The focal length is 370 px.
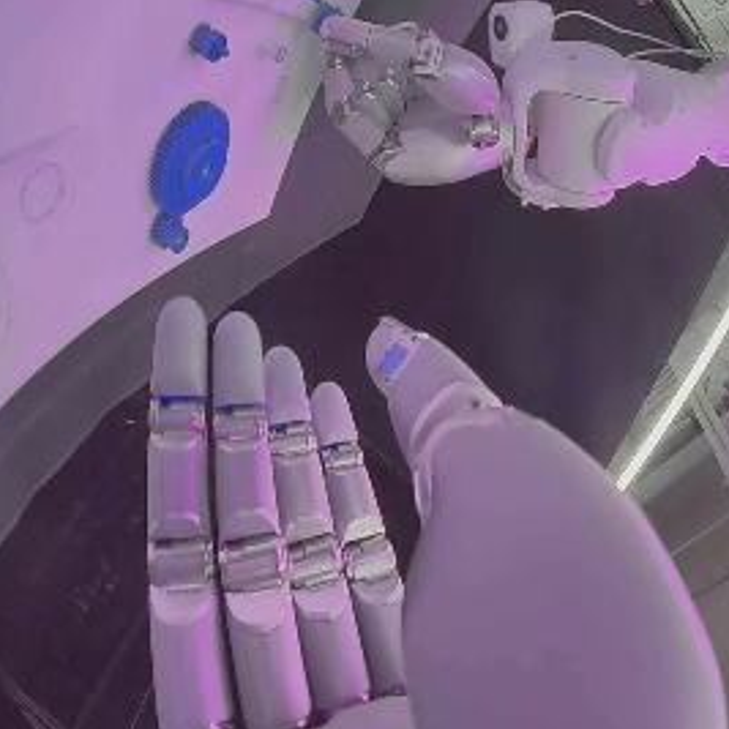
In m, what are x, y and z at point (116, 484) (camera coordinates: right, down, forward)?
(-0.540, 0.171, 0.688)

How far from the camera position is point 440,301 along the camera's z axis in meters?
1.067

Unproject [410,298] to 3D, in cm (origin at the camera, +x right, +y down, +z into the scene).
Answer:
(13.2, -15.5, 108.2)

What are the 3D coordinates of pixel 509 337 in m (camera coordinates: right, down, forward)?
(0.428, -0.076, 1.054)

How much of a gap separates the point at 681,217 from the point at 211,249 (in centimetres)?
117.6

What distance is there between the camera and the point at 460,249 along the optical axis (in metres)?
1.002

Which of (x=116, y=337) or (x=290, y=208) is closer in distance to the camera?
(x=116, y=337)

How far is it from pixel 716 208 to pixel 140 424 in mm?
1628

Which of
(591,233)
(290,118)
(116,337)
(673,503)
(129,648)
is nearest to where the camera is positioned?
(116,337)

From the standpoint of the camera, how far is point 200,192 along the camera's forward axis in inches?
9.12

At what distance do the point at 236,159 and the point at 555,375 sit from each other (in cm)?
105.3

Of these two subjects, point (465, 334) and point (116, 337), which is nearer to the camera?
point (116, 337)

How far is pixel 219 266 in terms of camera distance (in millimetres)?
370

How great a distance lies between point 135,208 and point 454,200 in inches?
34.46

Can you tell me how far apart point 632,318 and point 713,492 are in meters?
1.578

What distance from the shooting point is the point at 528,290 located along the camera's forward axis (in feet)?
3.269

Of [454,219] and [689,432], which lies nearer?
[454,219]

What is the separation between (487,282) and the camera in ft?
3.333

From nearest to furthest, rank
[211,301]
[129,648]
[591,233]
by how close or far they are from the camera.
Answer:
[211,301] → [129,648] → [591,233]

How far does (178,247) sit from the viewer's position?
0.782 feet

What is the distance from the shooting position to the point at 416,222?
1000 mm

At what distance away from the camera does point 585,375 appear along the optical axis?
3.393 feet

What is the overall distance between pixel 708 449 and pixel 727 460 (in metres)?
0.366
